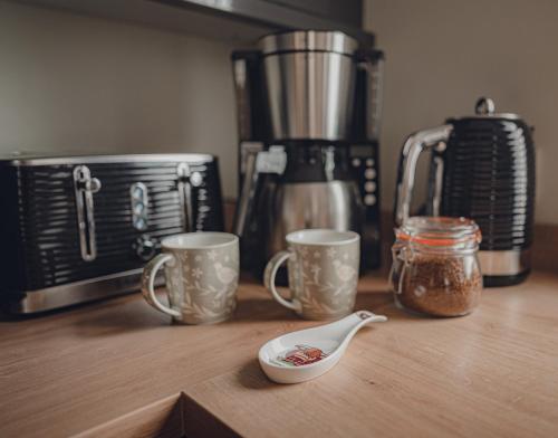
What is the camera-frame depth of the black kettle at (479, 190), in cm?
72.4
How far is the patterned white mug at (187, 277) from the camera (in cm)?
58.8
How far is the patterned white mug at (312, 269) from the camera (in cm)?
59.9
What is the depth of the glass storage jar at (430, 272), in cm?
61.3
